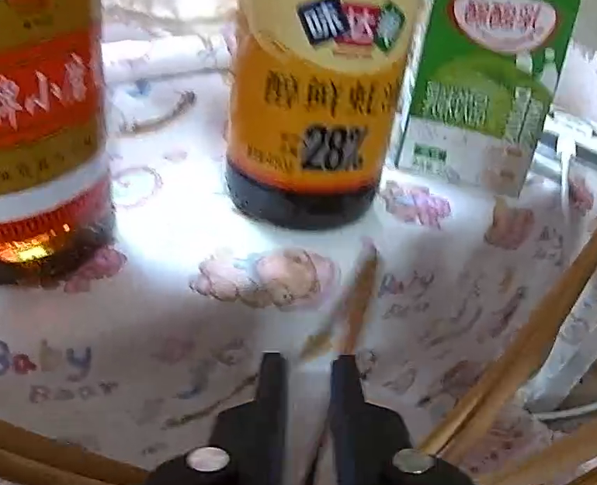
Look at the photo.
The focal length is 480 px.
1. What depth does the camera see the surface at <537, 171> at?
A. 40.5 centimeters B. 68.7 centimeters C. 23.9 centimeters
C
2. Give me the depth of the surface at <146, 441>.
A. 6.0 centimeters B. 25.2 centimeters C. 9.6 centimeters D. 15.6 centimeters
D
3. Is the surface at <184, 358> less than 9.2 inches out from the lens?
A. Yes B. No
A
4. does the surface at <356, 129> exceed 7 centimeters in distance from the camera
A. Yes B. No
A
